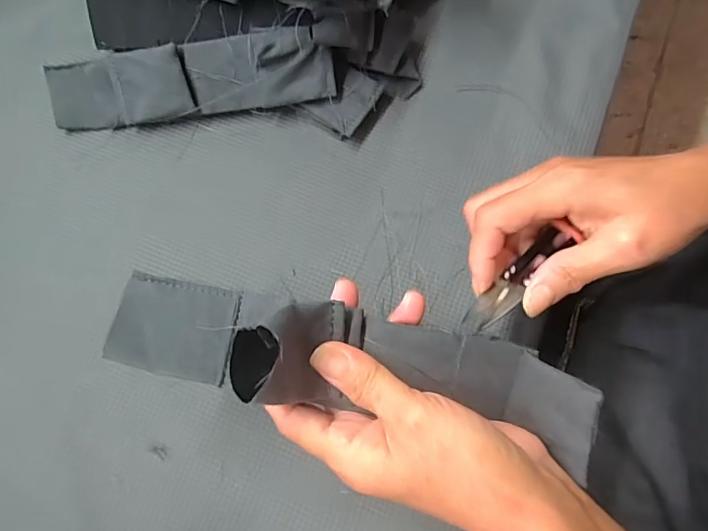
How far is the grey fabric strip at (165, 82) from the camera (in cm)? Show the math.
Endpoints: (50, 100), (332, 58)
Actual size ≈ 19.5 cm
Apparent size = √((332 - 50)² + (100 - 58)²) = 285 px
Focal length ≈ 480 px
Depth = focal length × actual size / apparent size = 480 × 19.5 / 285 = 32.8 cm
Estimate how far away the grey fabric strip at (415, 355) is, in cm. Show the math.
Endpoints: (117, 308), (595, 431)
Actual size ≈ 21.5 cm
Apparent size = √((595 - 117)² + (431 - 308)²) = 494 px
Depth = focal length × actual size / apparent size = 480 × 21.5 / 494 = 20.9 cm
